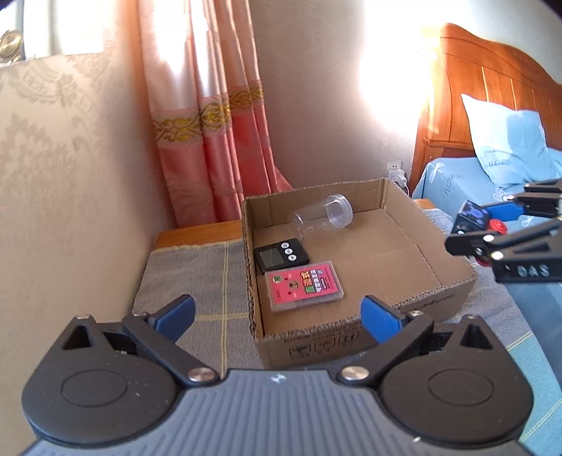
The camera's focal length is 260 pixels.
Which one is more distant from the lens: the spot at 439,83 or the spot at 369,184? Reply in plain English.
In this photo, of the spot at 439,83 and the spot at 369,184, the more distant one is the spot at 439,83.

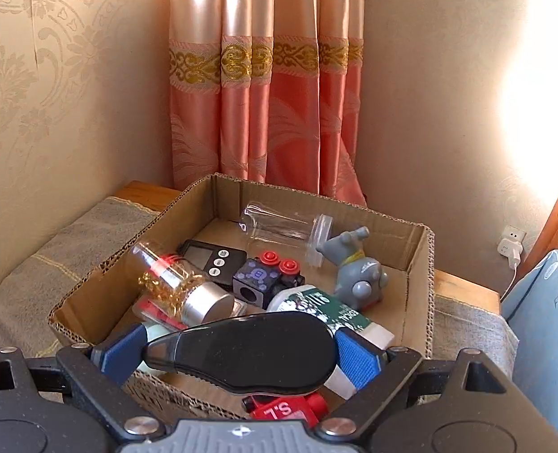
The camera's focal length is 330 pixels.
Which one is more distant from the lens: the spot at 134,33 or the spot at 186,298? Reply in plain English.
In this photo, of the spot at 134,33 and the spot at 186,298, the more distant one is the spot at 134,33.

